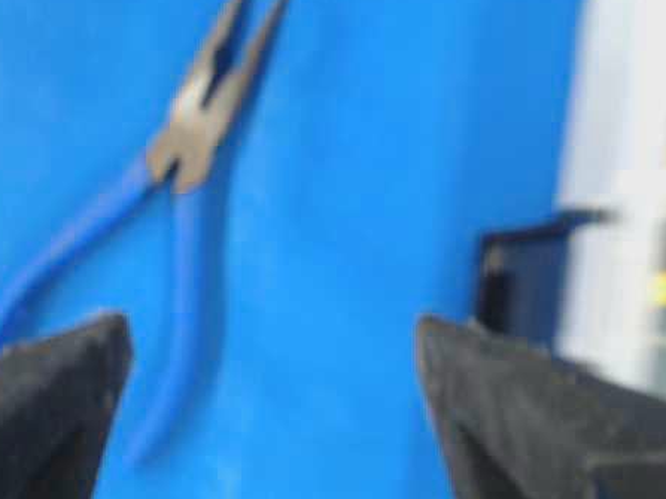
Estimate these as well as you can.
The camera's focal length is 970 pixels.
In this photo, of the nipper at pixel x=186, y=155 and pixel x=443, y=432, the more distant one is the nipper at pixel x=186, y=155.
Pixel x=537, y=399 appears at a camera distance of 10.9 cm.
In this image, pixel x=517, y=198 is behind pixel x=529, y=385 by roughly 17.4 cm.
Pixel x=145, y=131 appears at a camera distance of 28.4 cm.
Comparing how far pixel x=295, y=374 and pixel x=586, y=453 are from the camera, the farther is pixel x=295, y=374.
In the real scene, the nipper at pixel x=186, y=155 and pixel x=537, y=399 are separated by 18.5 cm, point to point.
